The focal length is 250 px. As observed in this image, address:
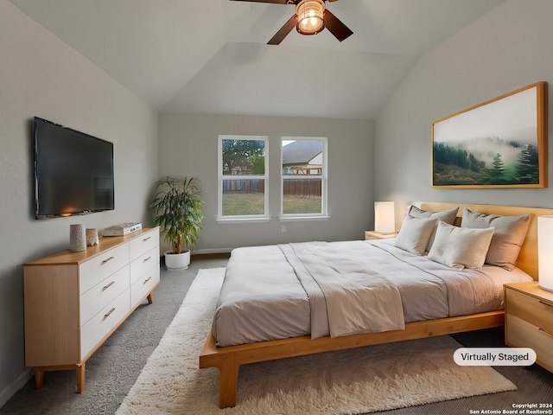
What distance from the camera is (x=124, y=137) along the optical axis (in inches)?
124

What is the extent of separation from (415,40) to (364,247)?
8.74 ft

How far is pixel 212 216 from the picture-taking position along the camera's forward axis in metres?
4.58

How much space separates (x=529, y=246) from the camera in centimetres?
213

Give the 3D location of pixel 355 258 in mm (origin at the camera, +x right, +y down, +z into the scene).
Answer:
(752, 489, 2426)

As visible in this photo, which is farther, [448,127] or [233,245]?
[233,245]

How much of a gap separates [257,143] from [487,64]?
3332 mm

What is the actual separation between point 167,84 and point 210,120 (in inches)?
40.0

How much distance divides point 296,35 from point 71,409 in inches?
158

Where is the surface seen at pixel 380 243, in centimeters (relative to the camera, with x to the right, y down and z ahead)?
(127, 44, 312)

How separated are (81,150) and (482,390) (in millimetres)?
3405

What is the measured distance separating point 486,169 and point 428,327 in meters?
1.82

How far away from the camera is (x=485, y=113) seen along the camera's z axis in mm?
2584

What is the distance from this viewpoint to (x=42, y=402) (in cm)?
151

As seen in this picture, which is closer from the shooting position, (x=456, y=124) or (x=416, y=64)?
(x=456, y=124)

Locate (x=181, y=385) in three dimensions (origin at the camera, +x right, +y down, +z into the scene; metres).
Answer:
(-0.61, 1.14, 1.63)

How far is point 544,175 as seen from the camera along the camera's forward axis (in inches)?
82.6

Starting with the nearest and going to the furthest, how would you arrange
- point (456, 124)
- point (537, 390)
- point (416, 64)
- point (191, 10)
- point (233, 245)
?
point (537, 390), point (191, 10), point (456, 124), point (416, 64), point (233, 245)

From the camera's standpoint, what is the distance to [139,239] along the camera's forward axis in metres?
2.46

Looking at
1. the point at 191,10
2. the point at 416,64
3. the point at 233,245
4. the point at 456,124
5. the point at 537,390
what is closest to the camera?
the point at 537,390

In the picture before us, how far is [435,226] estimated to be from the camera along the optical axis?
268 cm

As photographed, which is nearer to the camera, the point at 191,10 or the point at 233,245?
the point at 191,10

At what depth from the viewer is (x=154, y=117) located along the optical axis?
4.17 metres
